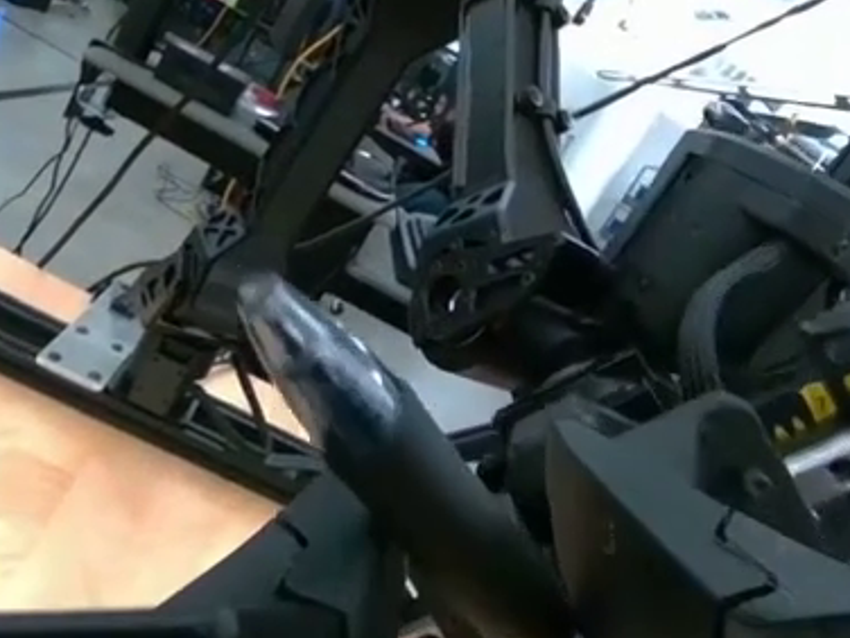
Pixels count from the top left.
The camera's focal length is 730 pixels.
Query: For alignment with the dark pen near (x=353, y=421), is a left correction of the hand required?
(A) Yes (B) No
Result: A
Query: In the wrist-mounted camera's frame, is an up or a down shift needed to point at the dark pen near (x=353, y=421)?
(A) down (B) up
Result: B
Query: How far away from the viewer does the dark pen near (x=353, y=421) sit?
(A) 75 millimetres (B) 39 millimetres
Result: A
